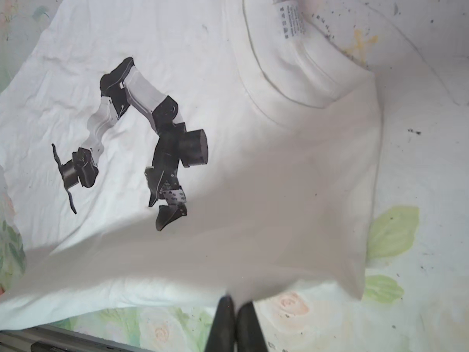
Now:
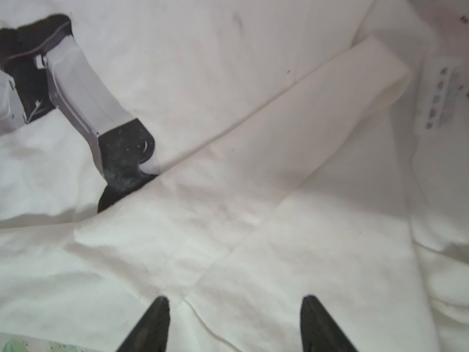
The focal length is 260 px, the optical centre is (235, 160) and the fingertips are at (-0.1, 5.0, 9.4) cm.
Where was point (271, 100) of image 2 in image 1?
[223, 58]
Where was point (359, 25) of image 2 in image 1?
[242, 5]
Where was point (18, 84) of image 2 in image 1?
[113, 100]
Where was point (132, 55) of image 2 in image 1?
[162, 64]
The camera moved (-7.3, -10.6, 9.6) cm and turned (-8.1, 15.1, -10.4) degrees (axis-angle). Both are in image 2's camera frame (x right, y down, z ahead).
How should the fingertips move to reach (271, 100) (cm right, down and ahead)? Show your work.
Same point in image 1: (223, 58)
Lens distortion: small, but non-square pixels can throw off triangulation
Estimated depth: about 14.0 cm
Right of the camera: about 1.9 cm
Down from the camera: about -3.0 cm
From the fingertips = (right, down, depth) - fingertips = (1.9, -3.0, 14.0) - (-0.1, 5.0, 9.4) = (2.0, -8.0, 4.6) cm
Is that point where the fingertips would close? no
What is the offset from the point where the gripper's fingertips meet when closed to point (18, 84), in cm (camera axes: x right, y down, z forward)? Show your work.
Same point in image 1: (113, 100)
Lens distortion: small
Corrected for the turn = (113, 100) rotated by (8.1, -15.1, 10.4) degrees = (26, 10)
Shift in y = 10 - 84 = -74 px
Pixels from centre = 10 - 160 = -150 px
Depth = (focal length * move down - pixels from centre * move ahead) / shift = (260 * (-10.6) - (-150) * 9.6) / (-74) = (-2756 - (-1440)) / (-74) = -1316 / (-74) = 17.8 cm
Right of the camera: about -14.9 cm
Down from the camera: about -4.9 cm
From the fingertips = (right, down, depth) - fingertips = (-14.9, -4.9, 17.8) - (-0.1, 5.0, 9.4) = (-14.8, -9.9, 8.4) cm
Is that point where the fingertips would close? no
